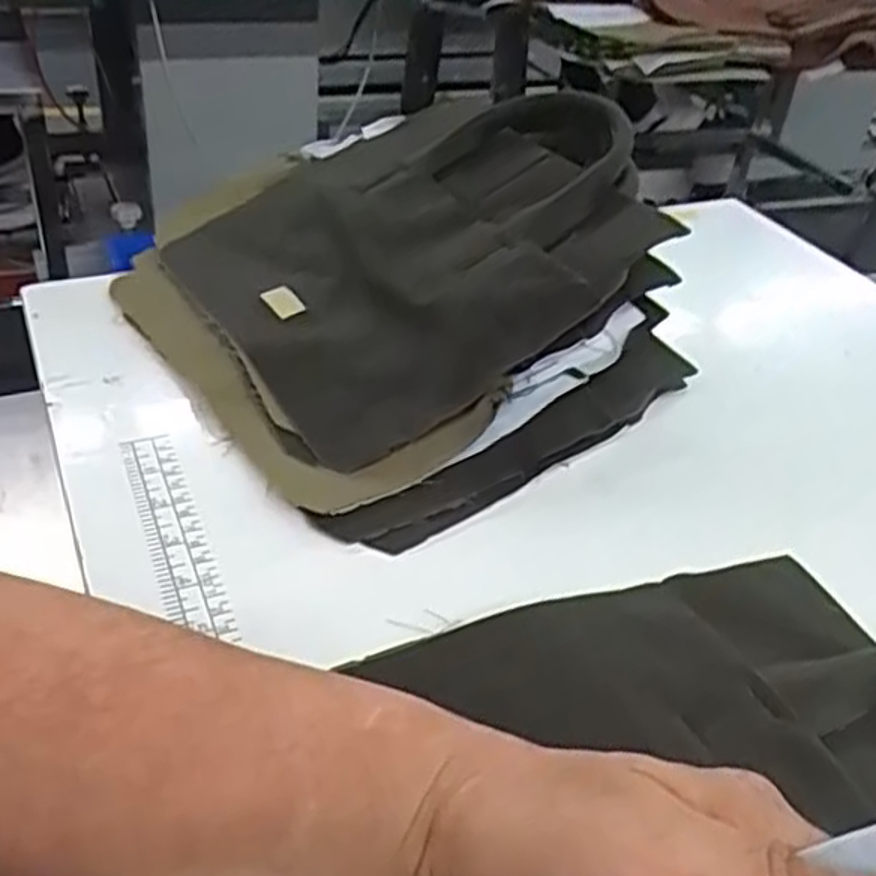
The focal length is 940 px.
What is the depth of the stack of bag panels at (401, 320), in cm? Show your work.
Edge pixels: (169, 366), (629, 119)
Physical span ~ 29.1 cm
Apparent span = sqrt((629 - 169)**2 + (366 - 119)**2) = 522 px
Distance = focal length * physical span / apparent span = 940 * 29.1 / 522 = 52.4 cm
